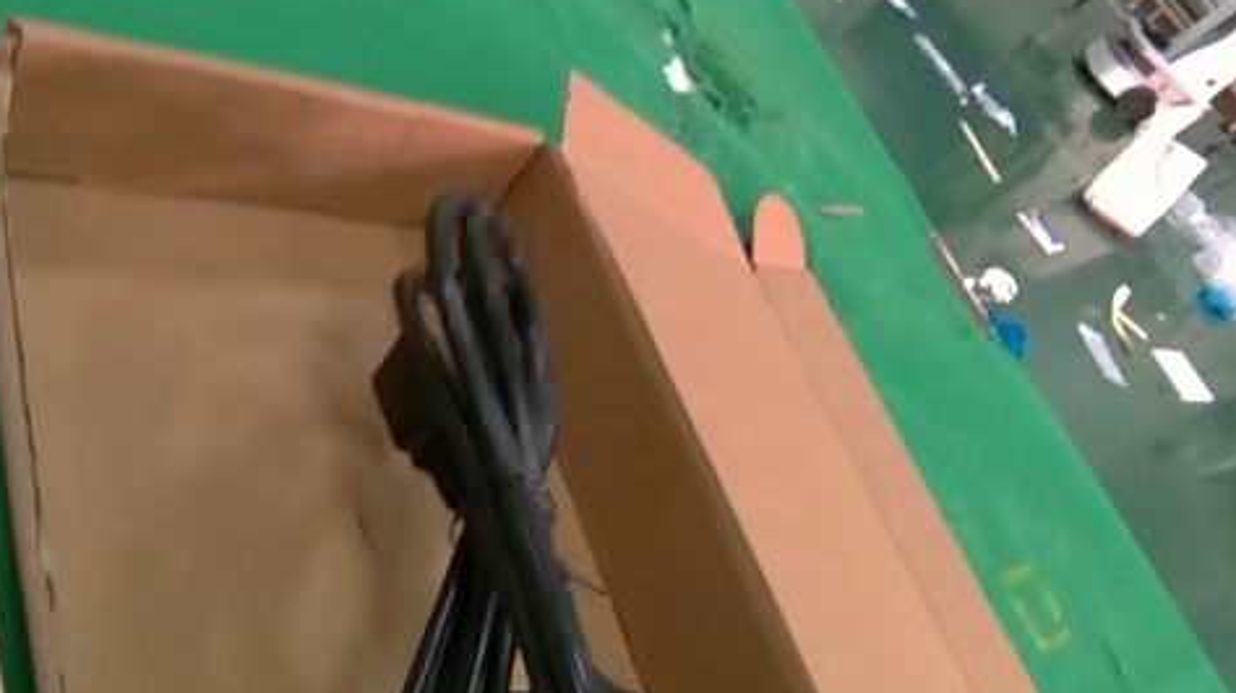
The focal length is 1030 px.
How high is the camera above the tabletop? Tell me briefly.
It's 227 millimeters up.
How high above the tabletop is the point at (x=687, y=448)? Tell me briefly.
Its height is 45 millimeters.
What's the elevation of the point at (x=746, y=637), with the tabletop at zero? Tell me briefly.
It's 38 millimeters up.
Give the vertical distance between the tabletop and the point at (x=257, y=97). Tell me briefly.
It's 41 millimeters up.
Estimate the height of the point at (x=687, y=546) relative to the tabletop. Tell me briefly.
Its height is 32 millimeters.
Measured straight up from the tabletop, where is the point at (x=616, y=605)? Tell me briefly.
Its height is 0 millimeters.
